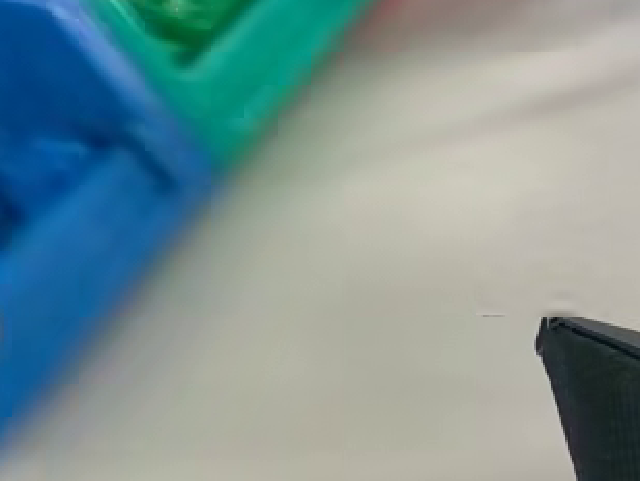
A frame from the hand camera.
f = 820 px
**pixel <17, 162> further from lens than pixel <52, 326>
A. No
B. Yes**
B. Yes

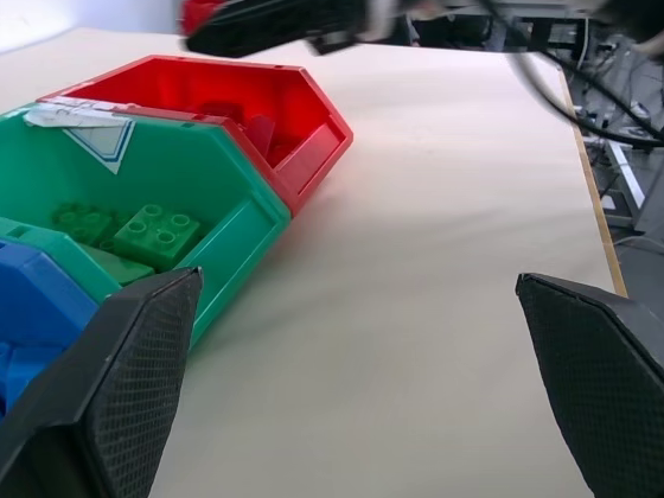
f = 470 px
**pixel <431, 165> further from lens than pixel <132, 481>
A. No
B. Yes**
B. Yes

